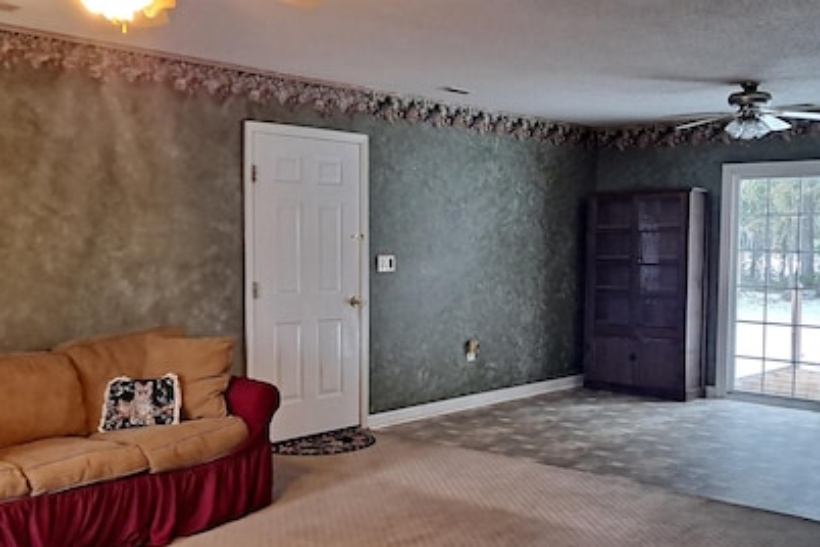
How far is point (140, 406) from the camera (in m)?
4.363
